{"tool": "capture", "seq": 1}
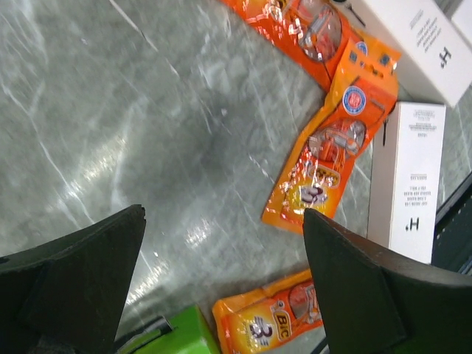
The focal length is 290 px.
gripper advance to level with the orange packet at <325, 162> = 4.2 in.
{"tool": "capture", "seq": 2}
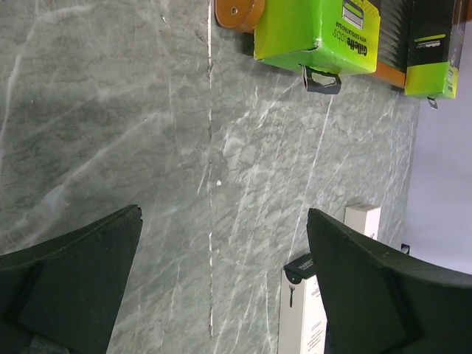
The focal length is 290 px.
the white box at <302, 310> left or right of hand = Right.
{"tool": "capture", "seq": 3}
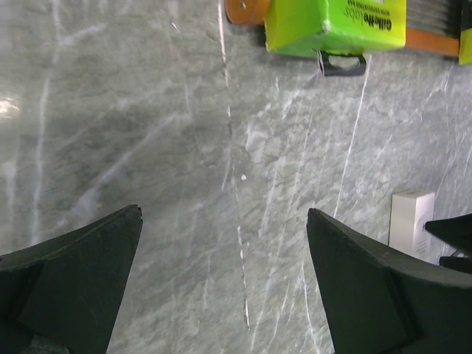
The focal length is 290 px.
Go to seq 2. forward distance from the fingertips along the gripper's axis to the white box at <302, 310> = 0.4 in.
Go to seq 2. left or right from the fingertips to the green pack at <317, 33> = Right.
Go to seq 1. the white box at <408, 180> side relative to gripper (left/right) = Right.
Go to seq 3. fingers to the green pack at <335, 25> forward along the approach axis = 4.0 in.
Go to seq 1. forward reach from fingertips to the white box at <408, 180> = 4.0 in.
